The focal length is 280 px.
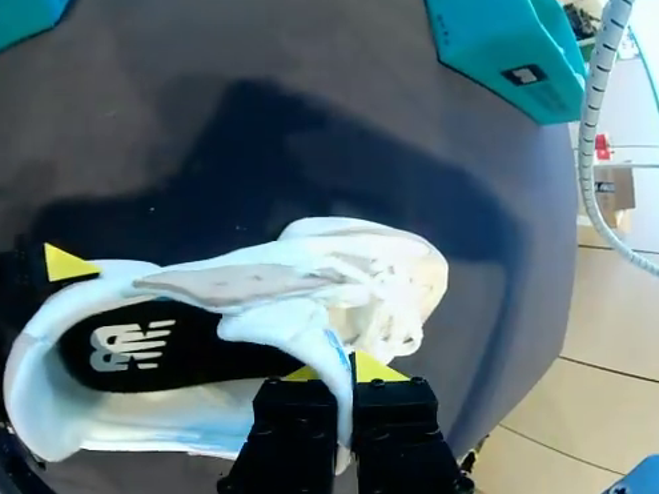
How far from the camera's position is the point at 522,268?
38.9 cm

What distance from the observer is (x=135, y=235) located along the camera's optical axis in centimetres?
15.3

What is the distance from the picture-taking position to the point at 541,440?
1346 mm

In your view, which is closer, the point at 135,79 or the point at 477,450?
the point at 135,79

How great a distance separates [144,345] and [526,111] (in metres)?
0.598

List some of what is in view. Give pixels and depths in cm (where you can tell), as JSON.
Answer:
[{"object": "black insole", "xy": [144, 346], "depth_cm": 12.8}, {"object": "white tongue", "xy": [304, 321]}]

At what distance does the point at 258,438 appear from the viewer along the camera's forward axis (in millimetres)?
63

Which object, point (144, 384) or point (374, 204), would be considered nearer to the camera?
point (144, 384)

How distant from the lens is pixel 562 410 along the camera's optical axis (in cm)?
126.0

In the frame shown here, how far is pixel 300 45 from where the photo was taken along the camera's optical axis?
0.191 m

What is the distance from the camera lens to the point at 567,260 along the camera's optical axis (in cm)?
55.2

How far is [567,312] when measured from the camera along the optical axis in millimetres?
610

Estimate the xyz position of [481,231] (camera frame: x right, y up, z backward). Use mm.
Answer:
(190, 20, -316)

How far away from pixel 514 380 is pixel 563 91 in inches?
21.39

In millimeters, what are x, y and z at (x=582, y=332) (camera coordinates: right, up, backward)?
(1729, -593, -1273)

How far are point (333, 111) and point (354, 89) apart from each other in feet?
0.108

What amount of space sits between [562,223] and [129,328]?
0.776 metres

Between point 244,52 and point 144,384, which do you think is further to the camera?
point 244,52
